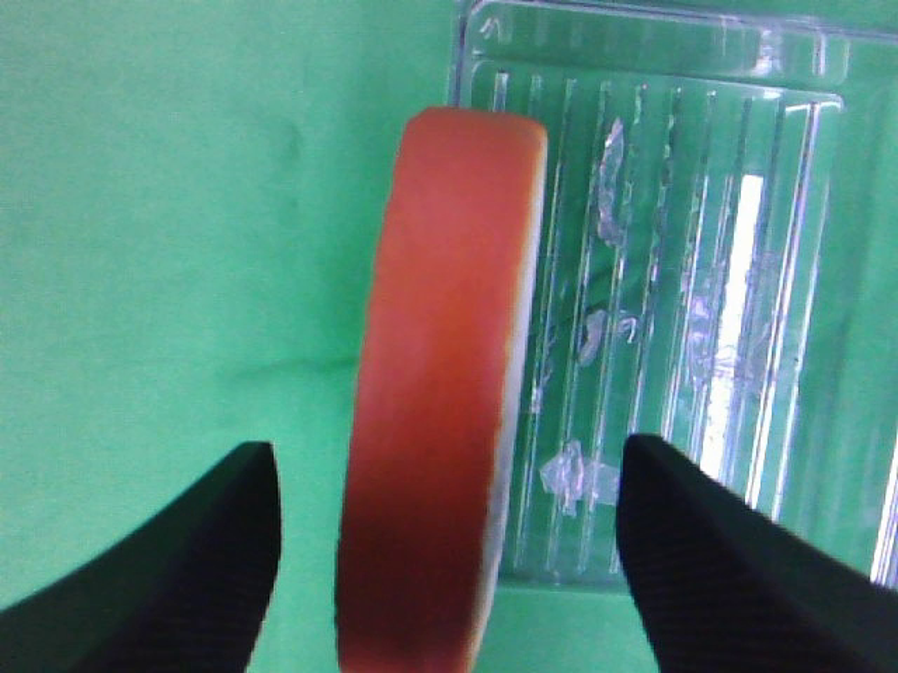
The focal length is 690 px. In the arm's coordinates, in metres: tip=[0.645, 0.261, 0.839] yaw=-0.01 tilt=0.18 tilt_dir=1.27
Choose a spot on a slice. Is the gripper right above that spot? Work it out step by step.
Slice: at (425, 504)
Spot straight below the gripper: (445, 487)
Offset right in the image ≈ -0.005 m
Offset up in the image ≈ 0.012 m (measured parallel to the ground, though from here the point appears below the landing spot)
Image right, in the arm's axes = (cos(yaw), sin(yaw)) = (cos(-0.01), sin(-0.01)) = (1.000, -0.010)
Image up, in the arm's axes = (-sin(yaw), cos(yaw)) = (0.010, 1.000)
Move = offset right * image right + offset up * image up = -0.005 * (1.000, -0.010) + 0.012 * (0.010, 1.000) = (-0.005, 0.012) m
New position = tip + move = (0.645, 0.261) + (-0.005, 0.012) = (0.640, 0.273) m
Distance to move = sqrt((-0.005)^2 + 0.012^2) = 0.013 m
Lined up (within 0.02 m)? 0.013 < 0.02, so yes
